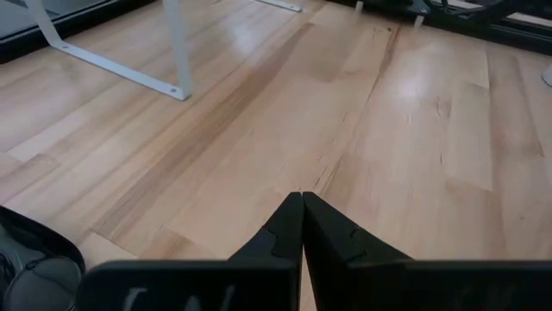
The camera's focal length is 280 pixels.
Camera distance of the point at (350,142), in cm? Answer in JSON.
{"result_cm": 27.6}
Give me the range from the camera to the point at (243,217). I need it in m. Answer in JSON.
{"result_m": 0.211}
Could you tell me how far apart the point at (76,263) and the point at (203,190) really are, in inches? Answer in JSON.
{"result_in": 3.7}
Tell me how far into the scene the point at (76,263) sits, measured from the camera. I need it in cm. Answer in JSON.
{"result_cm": 17.2}
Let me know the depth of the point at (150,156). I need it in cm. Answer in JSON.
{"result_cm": 24.3}
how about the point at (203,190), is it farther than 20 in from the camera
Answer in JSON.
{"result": false}
